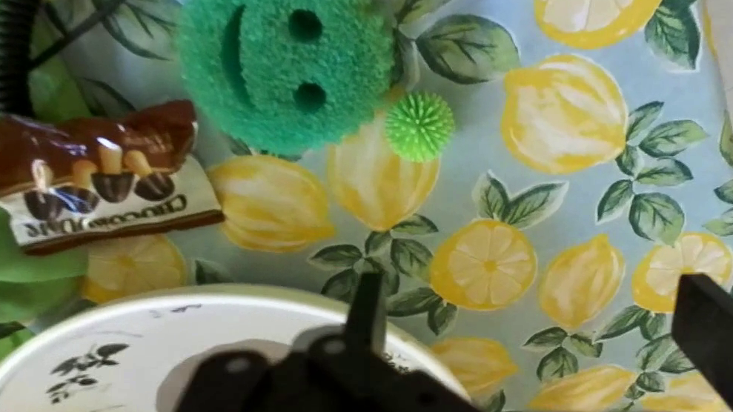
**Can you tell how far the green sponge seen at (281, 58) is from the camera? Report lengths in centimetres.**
25.1

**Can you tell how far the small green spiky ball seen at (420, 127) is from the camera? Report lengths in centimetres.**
28.4

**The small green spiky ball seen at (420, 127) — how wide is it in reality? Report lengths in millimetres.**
38

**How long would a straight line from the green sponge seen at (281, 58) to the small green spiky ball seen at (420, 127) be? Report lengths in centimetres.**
7.6

